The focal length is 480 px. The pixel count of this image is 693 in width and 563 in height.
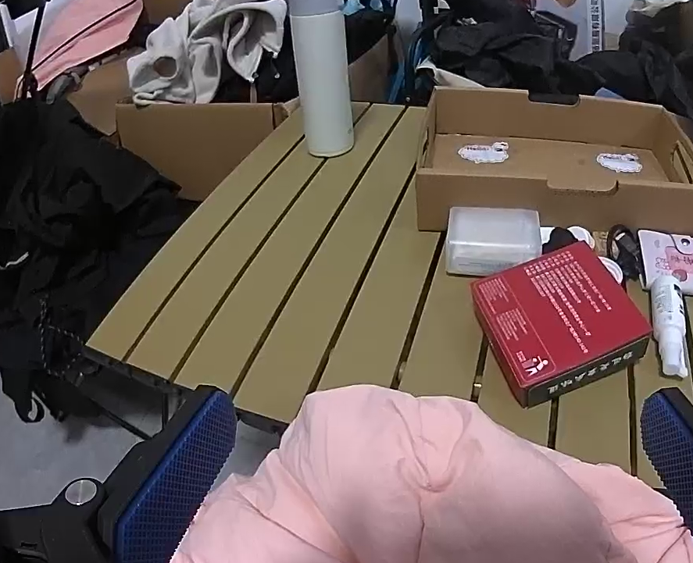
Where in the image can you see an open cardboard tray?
[561,180]

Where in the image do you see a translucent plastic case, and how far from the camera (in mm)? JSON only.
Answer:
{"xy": [491, 240], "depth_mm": 395}

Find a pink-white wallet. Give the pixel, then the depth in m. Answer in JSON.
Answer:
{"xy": [690, 262], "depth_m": 0.368}

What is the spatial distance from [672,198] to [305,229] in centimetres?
36.9

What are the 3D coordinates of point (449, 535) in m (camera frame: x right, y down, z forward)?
(0.043, 0.119, 0.198)

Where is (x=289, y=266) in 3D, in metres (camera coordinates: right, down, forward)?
(-0.055, -0.014, 0.459)

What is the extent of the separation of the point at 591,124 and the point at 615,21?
24.49 inches

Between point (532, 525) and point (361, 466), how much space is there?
0.295ft

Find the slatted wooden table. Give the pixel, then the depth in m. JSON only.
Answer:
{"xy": [298, 262], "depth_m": 0.461}

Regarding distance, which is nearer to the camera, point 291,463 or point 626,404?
point 291,463

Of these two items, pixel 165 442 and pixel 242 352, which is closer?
pixel 165 442

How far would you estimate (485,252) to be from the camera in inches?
15.55

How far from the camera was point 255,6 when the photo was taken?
0.695 m

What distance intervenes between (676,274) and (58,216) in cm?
84.6

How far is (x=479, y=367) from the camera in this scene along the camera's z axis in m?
0.350

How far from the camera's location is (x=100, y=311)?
2.376 ft

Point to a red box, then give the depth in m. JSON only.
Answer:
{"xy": [561, 325], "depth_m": 0.313}

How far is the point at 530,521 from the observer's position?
0.612 feet

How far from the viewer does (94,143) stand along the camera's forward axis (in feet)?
2.459

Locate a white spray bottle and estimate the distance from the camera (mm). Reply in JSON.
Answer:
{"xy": [670, 325], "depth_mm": 313}

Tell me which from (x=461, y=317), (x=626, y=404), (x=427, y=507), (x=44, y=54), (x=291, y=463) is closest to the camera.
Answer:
(x=427, y=507)

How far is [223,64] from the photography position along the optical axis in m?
0.785

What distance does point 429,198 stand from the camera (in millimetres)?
443
